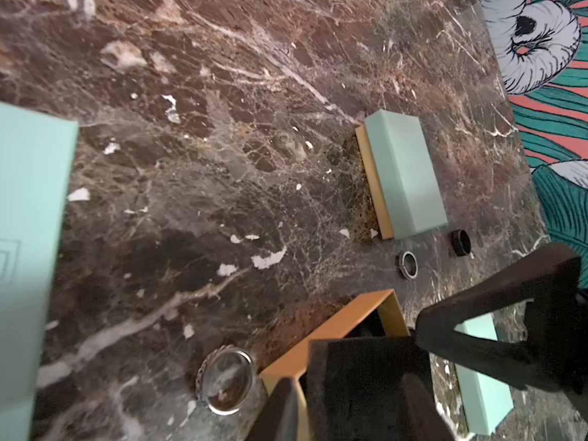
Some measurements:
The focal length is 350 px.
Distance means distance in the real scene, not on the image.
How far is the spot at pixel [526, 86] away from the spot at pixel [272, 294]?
68.0 cm
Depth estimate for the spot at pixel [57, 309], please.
12.3 cm
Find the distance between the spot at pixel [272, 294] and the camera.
17.2 cm
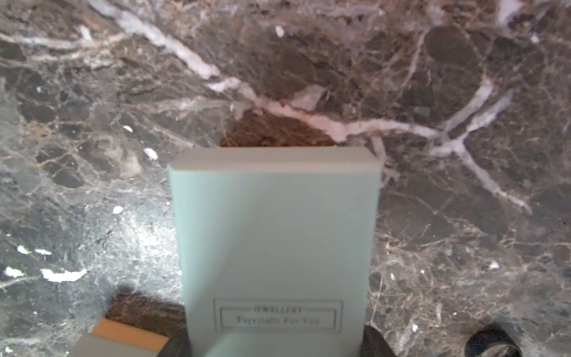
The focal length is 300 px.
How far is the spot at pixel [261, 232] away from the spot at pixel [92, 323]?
12.5 cm
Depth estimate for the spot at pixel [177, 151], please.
12.0 cm
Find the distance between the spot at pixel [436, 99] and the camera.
11.8 cm
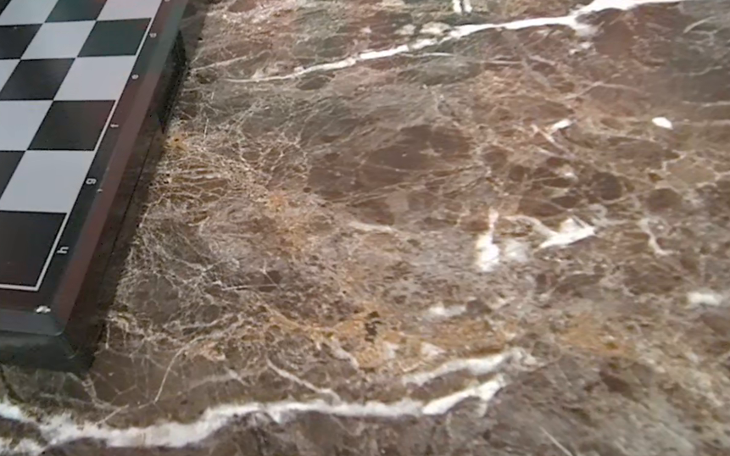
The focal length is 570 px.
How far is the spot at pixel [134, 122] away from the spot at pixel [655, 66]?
23.3 cm
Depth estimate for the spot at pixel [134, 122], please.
22.9 cm
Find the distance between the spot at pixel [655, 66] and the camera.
30.0 cm
